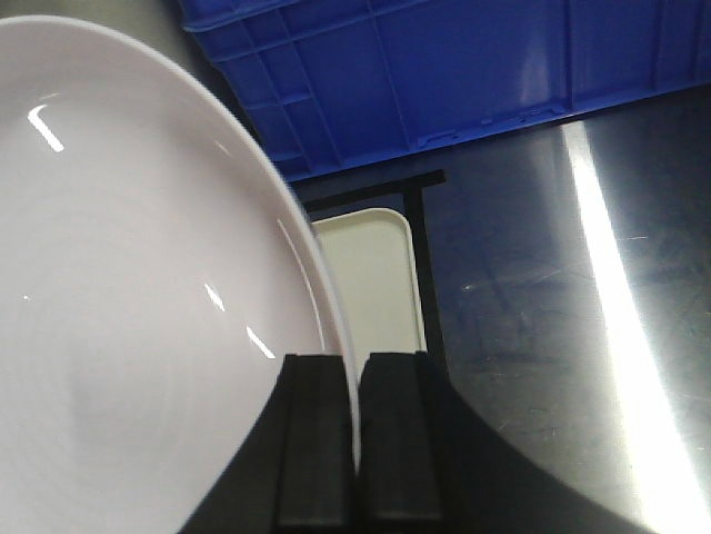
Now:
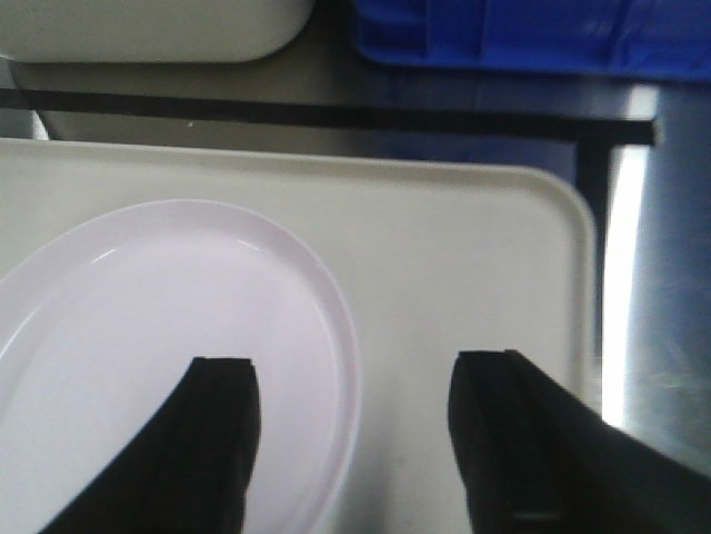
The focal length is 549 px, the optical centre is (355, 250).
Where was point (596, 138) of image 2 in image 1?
[411, 186]
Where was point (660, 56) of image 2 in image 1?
[433, 136]
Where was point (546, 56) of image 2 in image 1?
[375, 153]
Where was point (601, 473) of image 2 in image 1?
on the gripper
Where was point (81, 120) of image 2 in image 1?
hidden
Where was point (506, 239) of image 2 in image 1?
[369, 250]
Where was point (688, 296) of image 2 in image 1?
[469, 250]
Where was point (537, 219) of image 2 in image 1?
[384, 235]
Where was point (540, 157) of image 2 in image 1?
[384, 205]
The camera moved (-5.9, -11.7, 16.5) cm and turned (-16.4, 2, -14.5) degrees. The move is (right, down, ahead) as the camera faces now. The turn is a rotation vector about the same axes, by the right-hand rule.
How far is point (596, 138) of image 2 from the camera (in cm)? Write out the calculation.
In image 1: (411, 186)
Lens distortion: small
With the camera's turn undone = (411, 186) rotated by (16.4, -2, 14.5) degrees = (431, 34)
Parallax in x = 431 - 596 = -165 px
Pixels from centre = 431 - 355 = 76 px
Depth = (focal length * move right - pixels from centre * move ahead) / parallax = (549 * (-5.9) - 76 * 16.5) / (-165) = (-3239.1 - 1254) / (-165) = -4493.1 / (-165) = 27.2 cm
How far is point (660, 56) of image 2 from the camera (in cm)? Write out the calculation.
In image 1: (433, 136)
Lens distortion: small
With the camera's turn undone = (433, 136) rotated by (16.4, -2, 14.5) degrees = (470, -16)
Parallax in x = 470 - 660 = -190 px
Pixels from centre = 470 - 355 = 115 px
Depth = (focal length * move right - pixels from centre * move ahead) / parallax = (549 * (-5.9) - 115 * 16.5) / (-190) = (-3239.1 - 1897.5) / (-190) = -5136.6 / (-190) = 27.0 cm
